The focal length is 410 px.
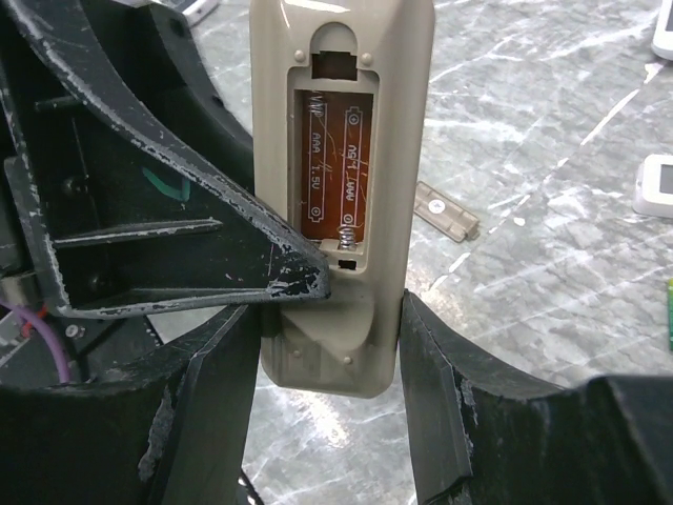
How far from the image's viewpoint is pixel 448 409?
74 mm

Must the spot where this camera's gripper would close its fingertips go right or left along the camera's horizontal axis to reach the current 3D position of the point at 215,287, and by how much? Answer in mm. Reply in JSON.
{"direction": "left", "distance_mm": 33}

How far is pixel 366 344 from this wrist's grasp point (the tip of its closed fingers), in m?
0.02

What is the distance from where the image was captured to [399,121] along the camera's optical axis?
0.364 feet

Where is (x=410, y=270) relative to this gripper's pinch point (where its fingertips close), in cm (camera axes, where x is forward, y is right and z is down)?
(14.8, 5.3, -0.4)

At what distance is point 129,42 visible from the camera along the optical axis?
147 mm

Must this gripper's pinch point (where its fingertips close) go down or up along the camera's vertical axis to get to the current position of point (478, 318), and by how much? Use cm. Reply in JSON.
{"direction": "down", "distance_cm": 2.7}

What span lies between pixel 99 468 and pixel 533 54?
15.37 inches

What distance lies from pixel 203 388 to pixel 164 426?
1.8 cm

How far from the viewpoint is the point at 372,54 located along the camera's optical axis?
0.335 ft

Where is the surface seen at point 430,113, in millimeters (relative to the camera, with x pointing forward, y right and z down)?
(341, 72, -113)

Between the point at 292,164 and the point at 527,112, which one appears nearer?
the point at 292,164

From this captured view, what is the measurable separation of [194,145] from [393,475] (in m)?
0.22

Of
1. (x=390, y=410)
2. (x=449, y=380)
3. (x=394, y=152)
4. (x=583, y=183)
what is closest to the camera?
(x=449, y=380)

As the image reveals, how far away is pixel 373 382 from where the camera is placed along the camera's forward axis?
5.60 inches

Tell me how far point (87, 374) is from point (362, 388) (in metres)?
0.28

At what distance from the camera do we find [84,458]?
0.176 ft

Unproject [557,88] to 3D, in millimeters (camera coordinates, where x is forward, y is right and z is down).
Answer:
(321, 167, -126)

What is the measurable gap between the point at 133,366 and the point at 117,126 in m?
0.06

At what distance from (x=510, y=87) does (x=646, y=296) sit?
0.608 ft

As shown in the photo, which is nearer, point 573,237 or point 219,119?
point 219,119

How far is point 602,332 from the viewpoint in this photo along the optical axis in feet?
0.83

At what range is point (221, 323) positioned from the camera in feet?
0.36

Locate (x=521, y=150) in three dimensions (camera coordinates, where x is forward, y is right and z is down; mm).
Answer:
(310, 133, -75)

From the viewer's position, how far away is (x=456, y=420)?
69mm

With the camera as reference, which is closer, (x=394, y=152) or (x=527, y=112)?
(x=394, y=152)

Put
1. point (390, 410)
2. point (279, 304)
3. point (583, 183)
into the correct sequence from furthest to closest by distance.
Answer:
point (583, 183) → point (390, 410) → point (279, 304)
